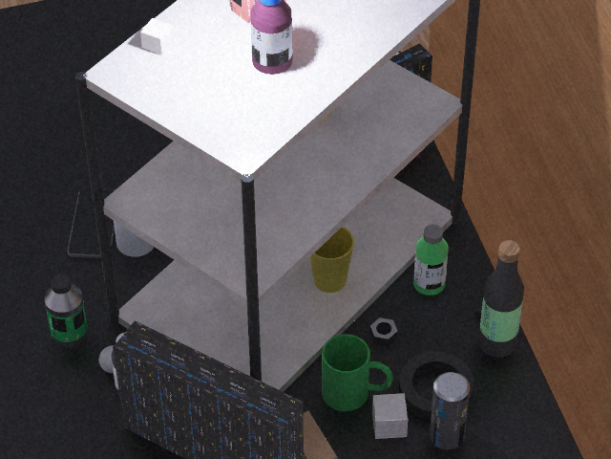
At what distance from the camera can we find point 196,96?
95.28 inches

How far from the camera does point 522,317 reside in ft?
11.592

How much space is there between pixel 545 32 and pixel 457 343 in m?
0.579

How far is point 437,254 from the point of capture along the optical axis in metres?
2.821

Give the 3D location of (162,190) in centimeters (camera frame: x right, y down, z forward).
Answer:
(-21.2, -5.8, 266.3)

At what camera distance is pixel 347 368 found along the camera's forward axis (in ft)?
9.107

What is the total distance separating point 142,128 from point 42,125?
0.579ft

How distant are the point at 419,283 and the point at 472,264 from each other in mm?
108

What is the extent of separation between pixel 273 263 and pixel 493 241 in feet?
3.704

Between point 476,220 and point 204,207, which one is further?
point 476,220

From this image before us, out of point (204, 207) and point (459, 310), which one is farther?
point (459, 310)

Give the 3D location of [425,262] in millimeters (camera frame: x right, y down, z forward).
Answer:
(190, 52, 2831)

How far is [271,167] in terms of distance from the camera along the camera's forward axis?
105.98 inches

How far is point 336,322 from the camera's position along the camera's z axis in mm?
2833

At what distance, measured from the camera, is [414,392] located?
2.736 m

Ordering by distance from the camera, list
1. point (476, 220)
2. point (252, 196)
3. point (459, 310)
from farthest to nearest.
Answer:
point (476, 220) > point (459, 310) > point (252, 196)

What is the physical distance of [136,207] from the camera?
8.668ft
